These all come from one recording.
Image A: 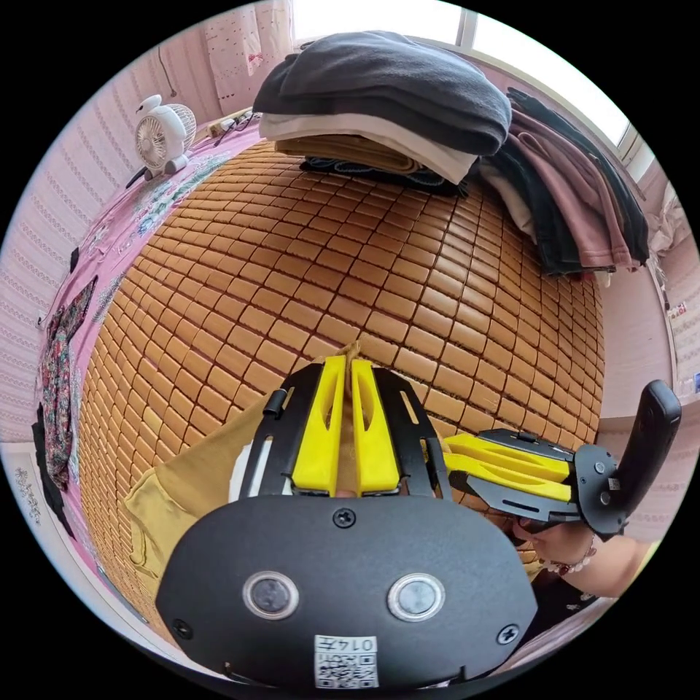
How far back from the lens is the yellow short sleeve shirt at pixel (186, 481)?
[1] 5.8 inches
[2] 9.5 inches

1

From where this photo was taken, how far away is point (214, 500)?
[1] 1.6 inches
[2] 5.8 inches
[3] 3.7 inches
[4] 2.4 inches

2

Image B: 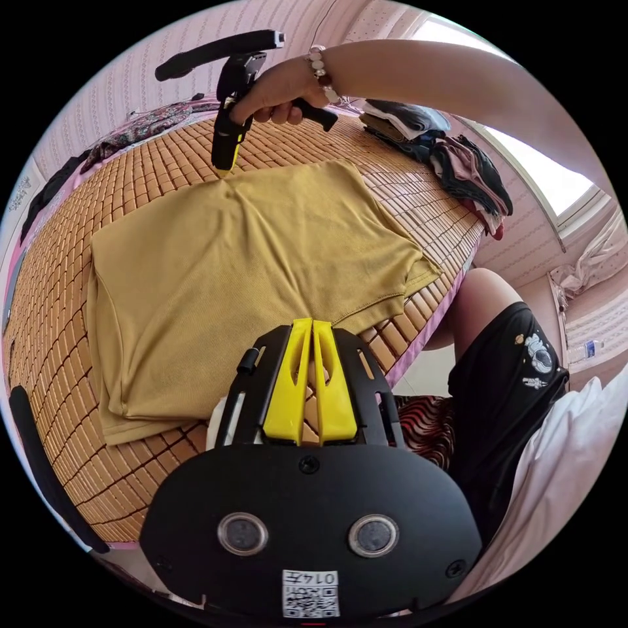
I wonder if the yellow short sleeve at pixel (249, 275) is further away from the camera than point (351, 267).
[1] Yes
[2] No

2

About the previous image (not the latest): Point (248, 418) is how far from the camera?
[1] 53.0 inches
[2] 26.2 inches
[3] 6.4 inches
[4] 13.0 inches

3

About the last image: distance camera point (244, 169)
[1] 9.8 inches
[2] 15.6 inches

1

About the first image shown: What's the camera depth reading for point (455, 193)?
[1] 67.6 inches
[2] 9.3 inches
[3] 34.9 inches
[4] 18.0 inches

2

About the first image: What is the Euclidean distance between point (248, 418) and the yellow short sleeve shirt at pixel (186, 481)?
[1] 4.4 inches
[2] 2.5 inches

1

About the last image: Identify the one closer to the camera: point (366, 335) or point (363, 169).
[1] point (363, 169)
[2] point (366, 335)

2

